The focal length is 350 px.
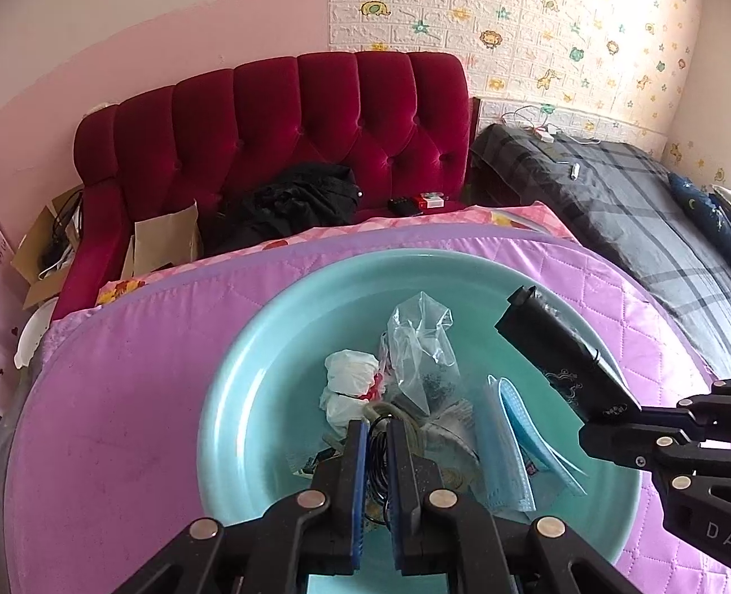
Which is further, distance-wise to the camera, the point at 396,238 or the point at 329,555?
the point at 396,238

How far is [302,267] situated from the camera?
0.376m

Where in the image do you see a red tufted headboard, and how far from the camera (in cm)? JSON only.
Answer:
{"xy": [294, 121], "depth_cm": 89.9}

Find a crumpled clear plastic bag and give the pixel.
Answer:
(424, 346)

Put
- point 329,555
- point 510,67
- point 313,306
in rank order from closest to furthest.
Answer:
point 329,555
point 313,306
point 510,67

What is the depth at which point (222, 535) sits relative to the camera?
5.8 centimetres

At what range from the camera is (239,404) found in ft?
0.627

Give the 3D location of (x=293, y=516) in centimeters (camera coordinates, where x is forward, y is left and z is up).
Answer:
(6.5, 1.7, -4.8)

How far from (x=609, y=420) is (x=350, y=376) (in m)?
0.170

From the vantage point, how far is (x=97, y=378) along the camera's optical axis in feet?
0.900

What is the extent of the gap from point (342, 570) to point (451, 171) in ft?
3.961

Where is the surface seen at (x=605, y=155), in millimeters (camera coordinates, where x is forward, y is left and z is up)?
(1192, -1058, 677)

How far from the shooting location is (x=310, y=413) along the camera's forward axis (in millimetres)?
248

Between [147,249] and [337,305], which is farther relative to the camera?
[147,249]

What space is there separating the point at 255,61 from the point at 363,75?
12.95 inches

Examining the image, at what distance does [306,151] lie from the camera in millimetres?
951

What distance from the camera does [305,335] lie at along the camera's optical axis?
24.2 cm

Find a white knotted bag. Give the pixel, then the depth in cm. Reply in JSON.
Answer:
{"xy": [348, 386], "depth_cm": 23.8}

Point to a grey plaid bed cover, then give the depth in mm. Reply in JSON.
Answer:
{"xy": [633, 217], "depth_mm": 908}

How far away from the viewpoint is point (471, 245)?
0.404m
